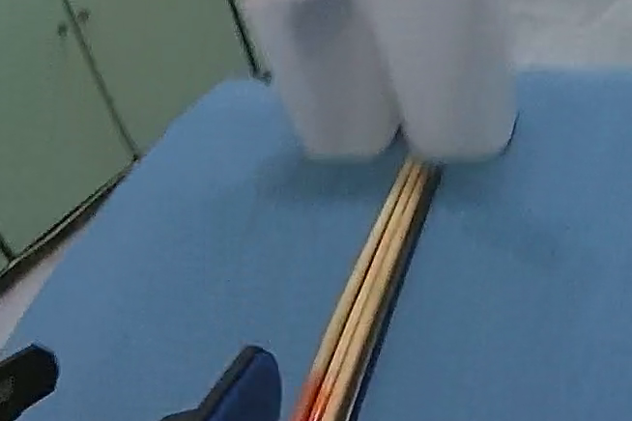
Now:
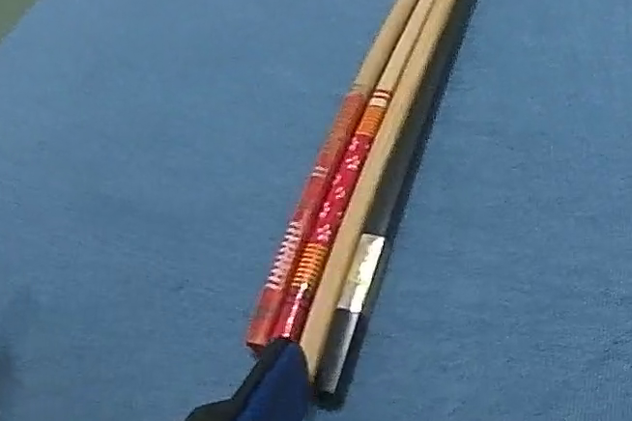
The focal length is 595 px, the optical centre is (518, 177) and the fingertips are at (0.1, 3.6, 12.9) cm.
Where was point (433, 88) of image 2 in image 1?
[363, 373]
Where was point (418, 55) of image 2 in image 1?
[353, 349]
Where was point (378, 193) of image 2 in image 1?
out of view
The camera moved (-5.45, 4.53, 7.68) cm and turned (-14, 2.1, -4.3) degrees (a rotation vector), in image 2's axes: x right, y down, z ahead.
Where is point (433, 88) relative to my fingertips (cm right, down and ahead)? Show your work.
Match in image 1: (363, 373)
Lens distortion: too large to triangulate
Depth ≈ 17.0 cm
Right of the camera = (x − centre x) × depth / focal length = (433 − 518) × 17.0 / 595 = -2.4 cm
Down from the camera = (y − centre y) × depth / focal length = (88 − 177) × 17.0 / 595 = -2.5 cm
From the fingertips = (right, down, depth) − fingertips = (-2.4, -2.5, 17.0) − (0.1, 3.6, 12.9) = (-2.5, -6.1, 4.1) cm
Between the fingers? no
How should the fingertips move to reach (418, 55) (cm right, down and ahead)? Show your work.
Match in image 1: (353, 349)
Lens distortion: too large to triangulate
Depth ≈ 17.7 cm
Right of the camera = (x − centre x) × depth / focal length = (418 − 518) × 17.7 / 595 = -3.0 cm
Down from the camera = (y − centre y) × depth / focal length = (55 − 177) × 17.7 / 595 = -3.6 cm
From the fingertips = (right, down, depth) − fingertips = (-3.0, -3.6, 17.7) − (0.1, 3.6, 12.9) = (-3.1, -7.2, 4.8) cm
Between the fingers? no
